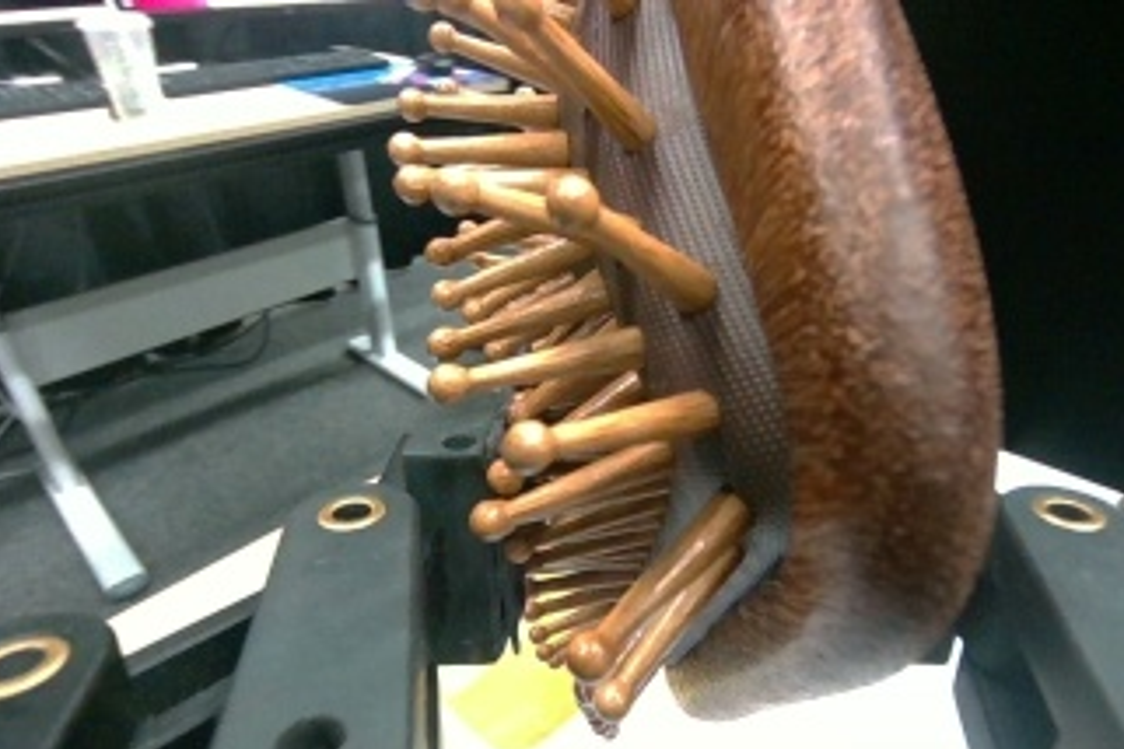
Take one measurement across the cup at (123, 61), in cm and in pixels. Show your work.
True size ~ 7.6 cm
Edge pixels: (99, 70), (151, 51)
Size in pixels = sqrt((151 - 99)**2 + (70 - 51)**2) = 55 px
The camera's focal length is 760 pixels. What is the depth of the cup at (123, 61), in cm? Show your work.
Distance = focal length * true size / size in pixels = 760 * 7.6 / 55 = 105.0 cm
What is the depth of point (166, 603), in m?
0.459
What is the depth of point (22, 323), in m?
1.377
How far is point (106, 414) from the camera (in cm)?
180.5
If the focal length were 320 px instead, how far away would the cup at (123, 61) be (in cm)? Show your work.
Distance = focal length * true size / size in pixels = 320 * 7.6 / 55 = 44.2 cm
